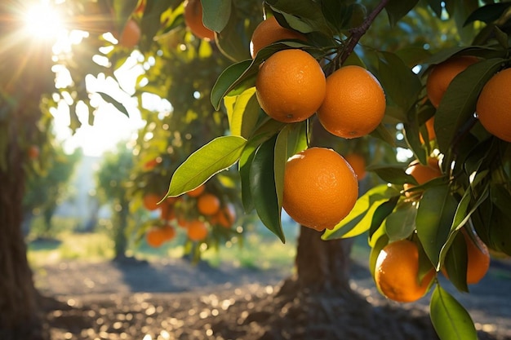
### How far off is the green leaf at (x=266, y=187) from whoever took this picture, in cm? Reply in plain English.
As far as I can tell, the green leaf at (x=266, y=187) is 71.0 centimetres from the camera.

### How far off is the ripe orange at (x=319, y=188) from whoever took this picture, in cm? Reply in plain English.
As far as I can tell, the ripe orange at (x=319, y=188) is 70.8 centimetres from the camera.

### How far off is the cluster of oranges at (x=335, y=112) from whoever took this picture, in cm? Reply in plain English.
As far as I can tell, the cluster of oranges at (x=335, y=112) is 70.9 centimetres from the camera.

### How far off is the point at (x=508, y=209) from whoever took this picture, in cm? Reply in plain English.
As far as I can tell, the point at (x=508, y=209) is 74.3 centimetres from the camera.

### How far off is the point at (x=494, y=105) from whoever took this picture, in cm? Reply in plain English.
As far as I can tell, the point at (x=494, y=105) is 72.1 centimetres from the camera.

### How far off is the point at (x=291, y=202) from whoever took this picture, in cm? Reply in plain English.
As far as I can tell, the point at (x=291, y=202) is 71.4 centimetres from the camera.

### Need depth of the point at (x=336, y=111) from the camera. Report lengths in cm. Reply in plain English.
As far as I can tell, the point at (x=336, y=111) is 70.8 centimetres from the camera.

